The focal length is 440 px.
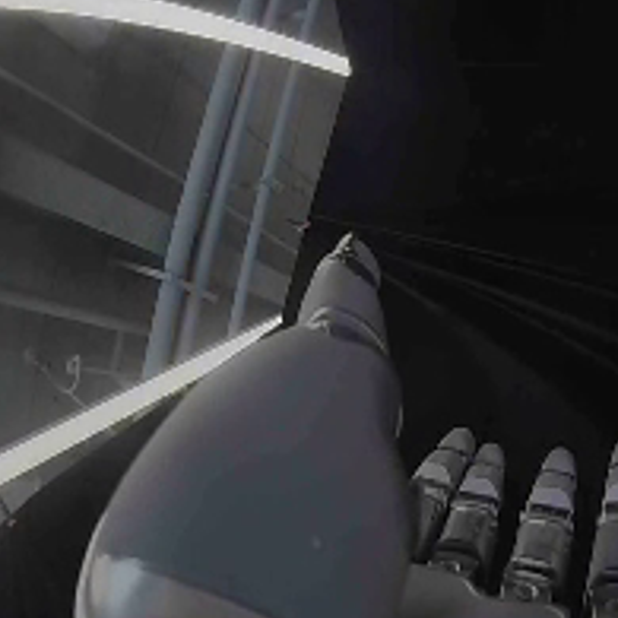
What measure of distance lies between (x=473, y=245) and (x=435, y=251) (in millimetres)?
120

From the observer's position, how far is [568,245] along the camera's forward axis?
37.13 inches

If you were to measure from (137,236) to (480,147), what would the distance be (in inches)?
71.12

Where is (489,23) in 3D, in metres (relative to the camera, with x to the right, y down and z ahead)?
(0.565, -0.732, 1.169)

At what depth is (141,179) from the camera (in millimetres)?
2196

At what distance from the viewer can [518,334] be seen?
0.93 meters

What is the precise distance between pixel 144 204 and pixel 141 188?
0.239ft

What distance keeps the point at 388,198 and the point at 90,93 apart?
5.336 feet

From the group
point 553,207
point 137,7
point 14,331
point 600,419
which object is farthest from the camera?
point 14,331

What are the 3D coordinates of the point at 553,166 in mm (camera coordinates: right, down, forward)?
(674, -320, 1041)

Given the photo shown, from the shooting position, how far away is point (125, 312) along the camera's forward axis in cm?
230.6

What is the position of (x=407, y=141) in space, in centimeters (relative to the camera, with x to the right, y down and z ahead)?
(34.8, -48.4, 146.1)

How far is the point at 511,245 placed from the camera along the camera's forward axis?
3.454 ft

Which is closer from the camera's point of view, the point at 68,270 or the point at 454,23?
the point at 454,23

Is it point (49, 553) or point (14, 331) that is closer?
point (49, 553)

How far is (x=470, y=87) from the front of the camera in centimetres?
133.8

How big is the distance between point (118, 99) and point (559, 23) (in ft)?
6.75

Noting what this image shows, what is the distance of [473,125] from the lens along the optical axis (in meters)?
1.28

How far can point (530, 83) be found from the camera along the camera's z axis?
1.17 meters

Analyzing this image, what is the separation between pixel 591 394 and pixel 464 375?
30.7 cm

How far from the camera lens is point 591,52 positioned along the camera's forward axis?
0.98 meters

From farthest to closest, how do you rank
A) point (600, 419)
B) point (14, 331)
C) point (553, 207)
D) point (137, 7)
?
point (14, 331), point (137, 7), point (553, 207), point (600, 419)

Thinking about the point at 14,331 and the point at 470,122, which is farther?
the point at 14,331
